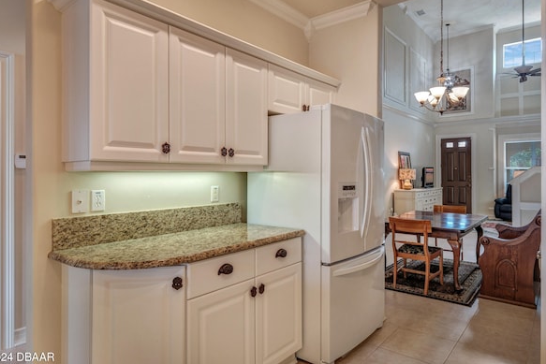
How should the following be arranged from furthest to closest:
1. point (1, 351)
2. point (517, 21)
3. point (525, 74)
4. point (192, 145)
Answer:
point (517, 21), point (525, 74), point (1, 351), point (192, 145)

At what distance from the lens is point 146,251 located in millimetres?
1738

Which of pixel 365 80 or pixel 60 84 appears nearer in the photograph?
pixel 60 84

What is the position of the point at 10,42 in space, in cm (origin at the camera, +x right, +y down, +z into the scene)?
(-198, -105, 257)

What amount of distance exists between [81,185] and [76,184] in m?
0.02

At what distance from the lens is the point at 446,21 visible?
8356 millimetres

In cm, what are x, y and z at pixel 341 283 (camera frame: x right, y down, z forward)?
(48, 70, 237)

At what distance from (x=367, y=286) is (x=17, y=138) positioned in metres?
2.94

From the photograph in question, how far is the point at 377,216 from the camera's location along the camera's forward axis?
275 cm

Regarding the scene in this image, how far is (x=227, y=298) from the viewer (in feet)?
6.07

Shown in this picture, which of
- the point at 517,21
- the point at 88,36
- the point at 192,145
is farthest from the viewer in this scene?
the point at 517,21

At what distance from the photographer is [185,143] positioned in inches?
76.9

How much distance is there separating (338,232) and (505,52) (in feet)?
32.7

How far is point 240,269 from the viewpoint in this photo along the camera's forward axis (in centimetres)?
193

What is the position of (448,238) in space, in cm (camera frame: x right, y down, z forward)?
(184, 59, 355)

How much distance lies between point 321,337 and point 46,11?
2.50 metres

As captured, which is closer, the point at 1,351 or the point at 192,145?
the point at 192,145

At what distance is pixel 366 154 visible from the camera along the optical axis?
2.57 meters

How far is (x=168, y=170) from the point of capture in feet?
6.36

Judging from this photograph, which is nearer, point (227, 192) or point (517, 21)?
point (227, 192)

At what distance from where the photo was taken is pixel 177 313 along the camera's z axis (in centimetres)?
165

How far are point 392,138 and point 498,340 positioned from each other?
5000 millimetres

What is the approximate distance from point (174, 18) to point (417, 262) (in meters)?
4.40
